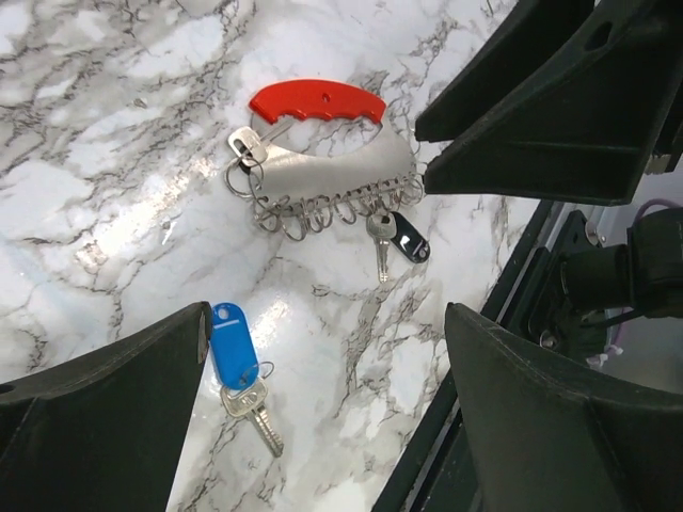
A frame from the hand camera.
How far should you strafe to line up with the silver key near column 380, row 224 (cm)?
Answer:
Should be 3 cm to the right.
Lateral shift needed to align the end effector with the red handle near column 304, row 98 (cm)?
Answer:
Probably 2 cm to the left.
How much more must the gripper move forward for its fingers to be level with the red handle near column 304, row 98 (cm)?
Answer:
19 cm or so.
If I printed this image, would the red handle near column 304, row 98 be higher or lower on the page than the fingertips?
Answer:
The red handle near column 304, row 98 is higher in the image.
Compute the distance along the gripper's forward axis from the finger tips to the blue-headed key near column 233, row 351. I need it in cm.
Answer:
Approx. 3 cm.
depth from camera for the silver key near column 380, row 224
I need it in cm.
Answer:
The depth is 31 cm.
